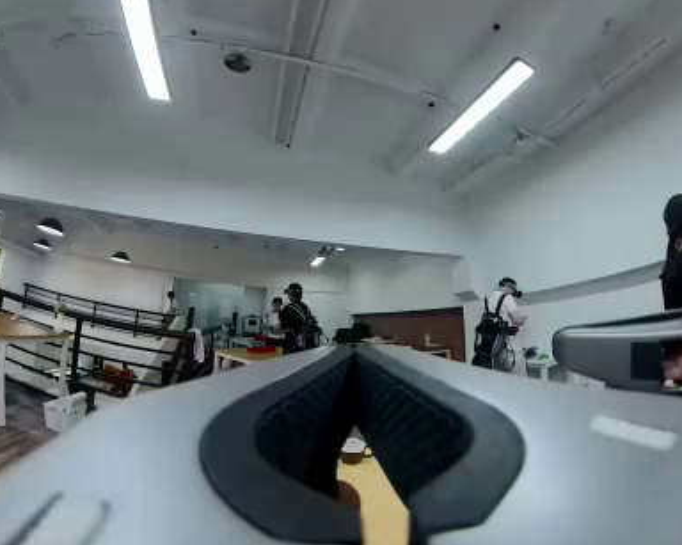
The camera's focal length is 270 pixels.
How far is pixel (166,75) from where the picture was taken, in metres? No need to be exact. Reply in plain English.
The depth of pixel (166,75) is 1.5 m.
Pixel (491,150) closer than 2 m to the lens?
No.
Give me the range from the camera to pixel (555,57). Report lengths in metres. No need to be exact. Reply in plain English.
The range from the camera to pixel (555,57) is 1.6 m.
Could you work out the distance between pixel (448,134) and pixel (595,311), in metres? No need to be exact. Reply in plain English.
The estimated distance from pixel (595,311) to pixel (448,134) is 2.4 m.
Give the depth of pixel (448,134) relative to the camera. Report lengths in metres. No need to be exact. Reply in plain English.
From the look of it, pixel (448,134) is 2.1 m from the camera.
Tell me the distance from the camera to pixel (130,196). Report lengths in metres. No need to be exact. Reply in plain English.
The distance from the camera to pixel (130,196) is 2.6 m.
